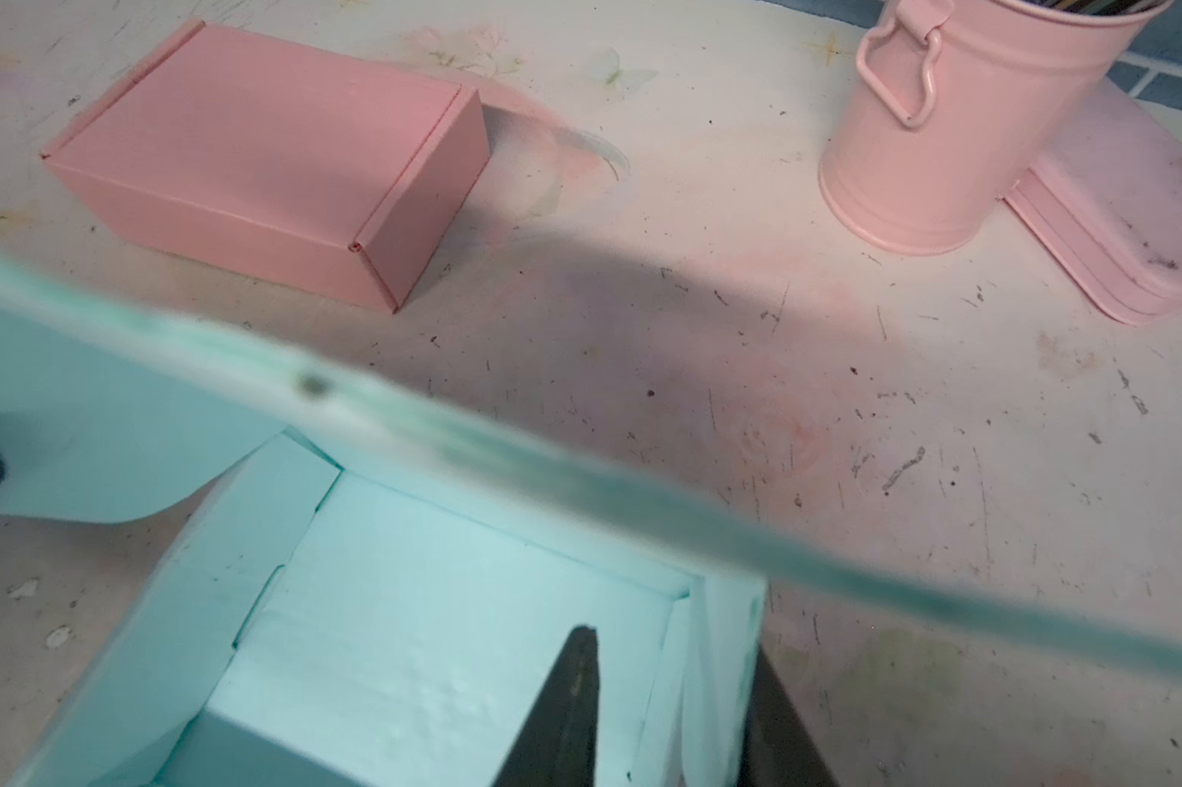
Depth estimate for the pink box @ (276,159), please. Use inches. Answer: It's about 8.8 inches away.
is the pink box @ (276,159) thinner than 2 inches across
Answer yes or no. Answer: no
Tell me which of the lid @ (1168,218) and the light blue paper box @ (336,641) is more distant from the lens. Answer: It would be the lid.
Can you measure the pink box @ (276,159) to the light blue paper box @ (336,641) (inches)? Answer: I'd say 7.4 inches.
